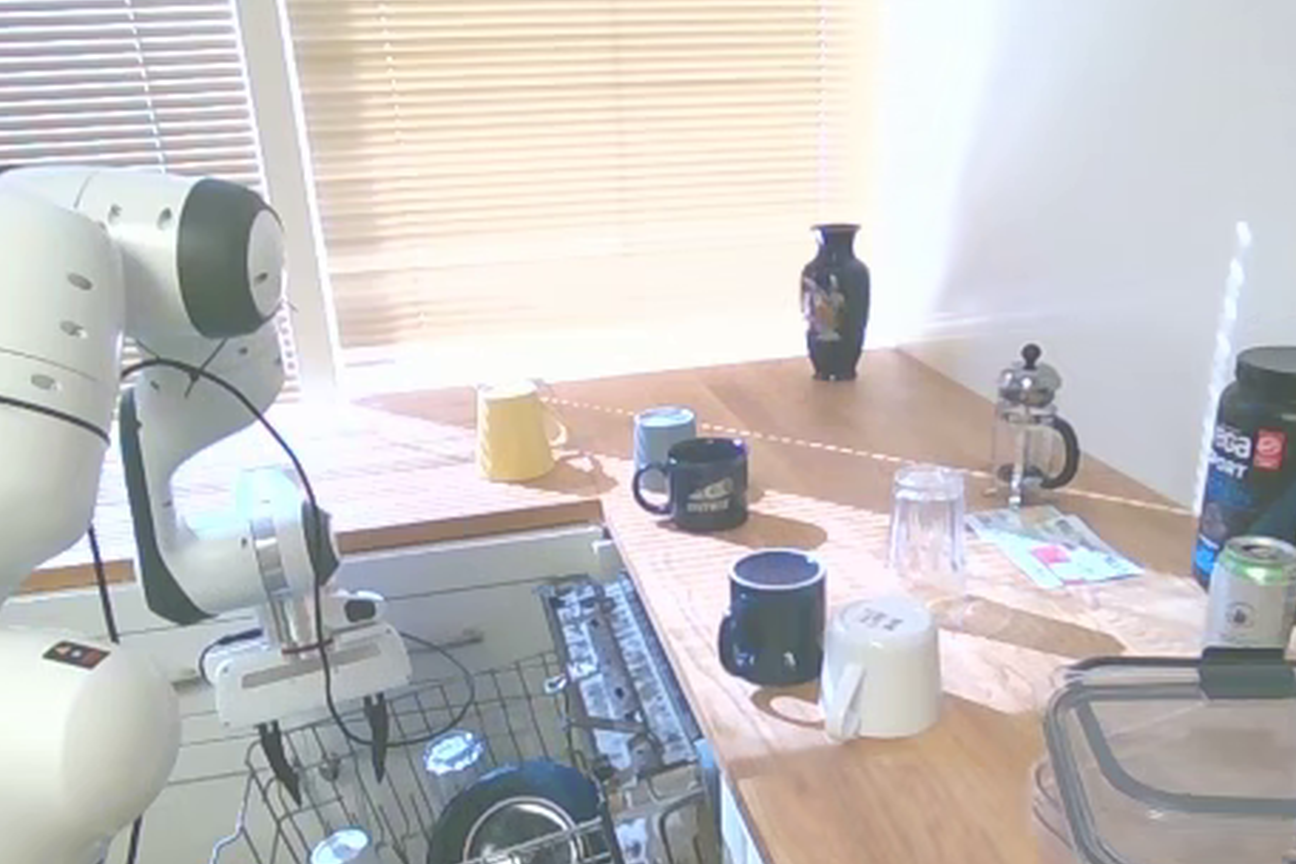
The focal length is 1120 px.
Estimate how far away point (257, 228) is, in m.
0.71
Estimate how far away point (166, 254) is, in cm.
68.7
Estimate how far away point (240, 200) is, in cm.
70.5
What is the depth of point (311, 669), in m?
1.16
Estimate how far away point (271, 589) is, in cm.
104.3
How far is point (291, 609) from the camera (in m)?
1.13
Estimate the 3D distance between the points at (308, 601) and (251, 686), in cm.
10.6
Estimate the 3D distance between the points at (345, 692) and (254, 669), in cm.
9.5
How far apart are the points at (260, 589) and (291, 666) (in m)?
0.14
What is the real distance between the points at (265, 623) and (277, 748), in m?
0.13
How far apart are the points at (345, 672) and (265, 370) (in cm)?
39.9
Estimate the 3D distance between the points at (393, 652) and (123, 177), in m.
0.60
